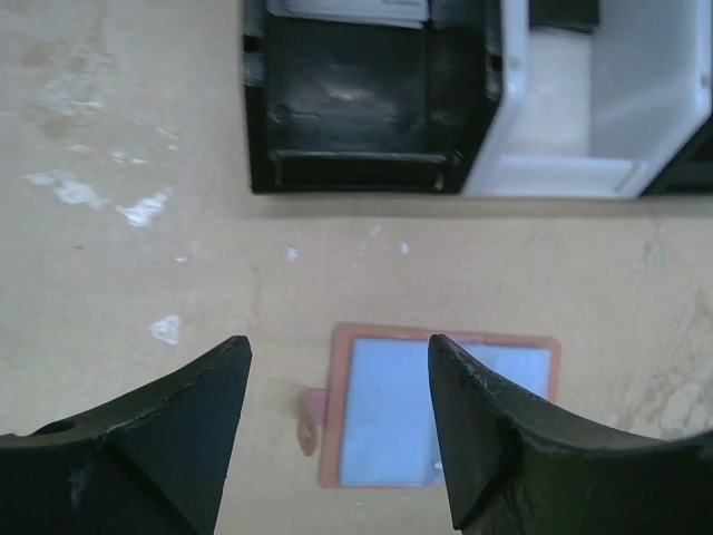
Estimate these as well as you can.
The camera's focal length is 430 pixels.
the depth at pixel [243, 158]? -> 25.6 cm
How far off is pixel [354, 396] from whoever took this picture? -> 27.6 cm
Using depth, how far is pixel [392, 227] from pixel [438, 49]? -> 11.2 cm
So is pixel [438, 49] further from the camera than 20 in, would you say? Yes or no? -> no
